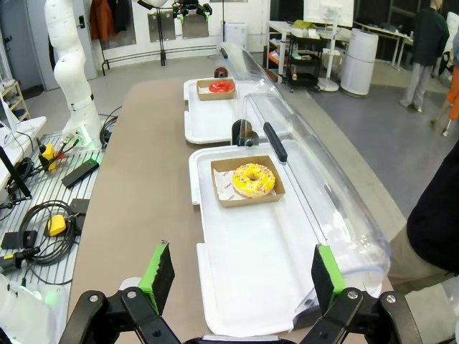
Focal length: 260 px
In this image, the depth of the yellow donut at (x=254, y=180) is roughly 22 inches.
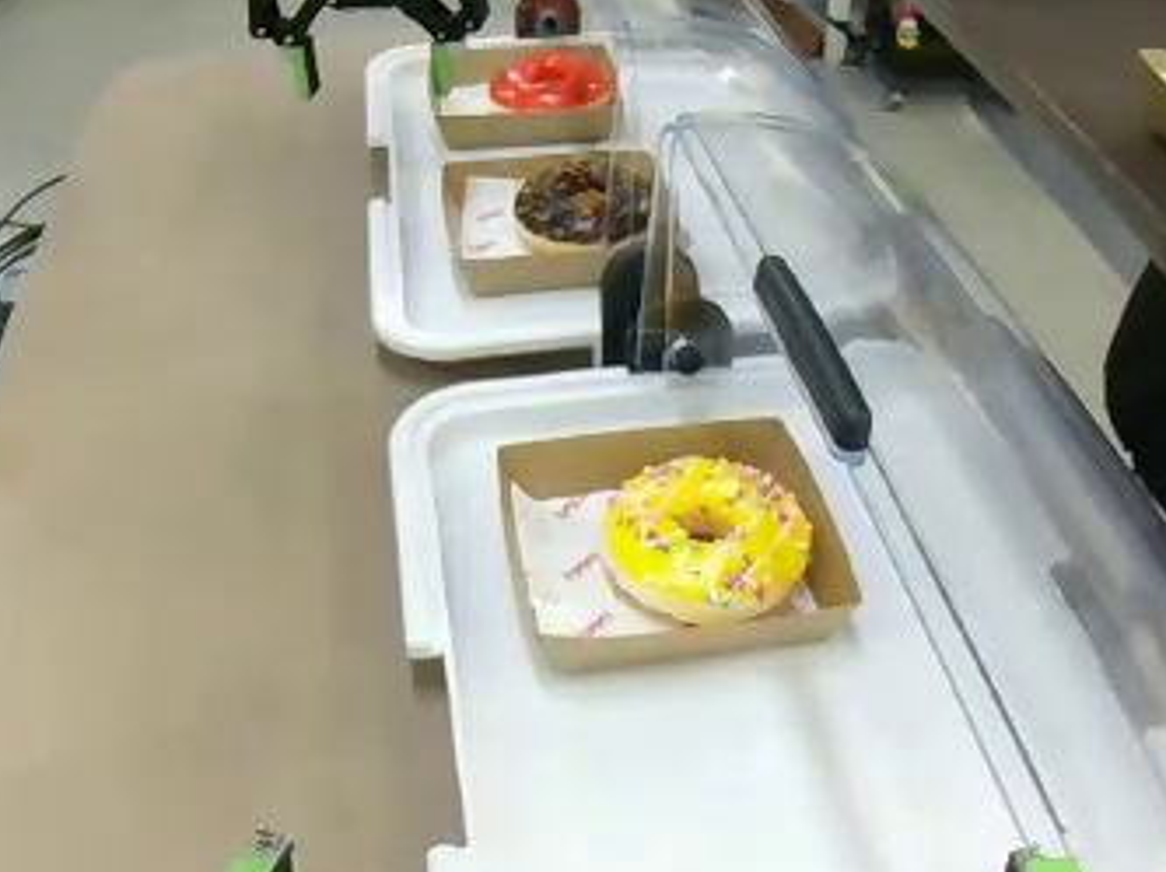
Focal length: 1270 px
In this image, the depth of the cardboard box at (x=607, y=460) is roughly 24 inches.
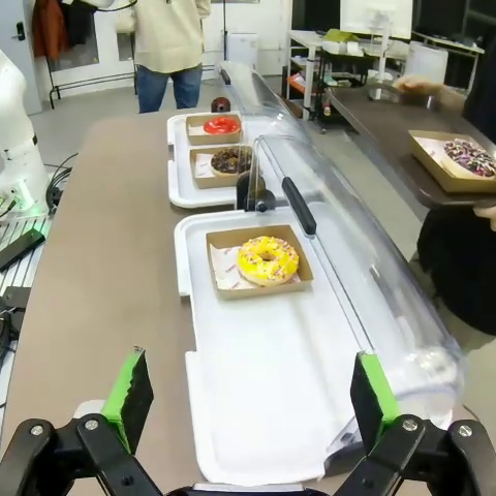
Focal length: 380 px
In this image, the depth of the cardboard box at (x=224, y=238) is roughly 24 inches.
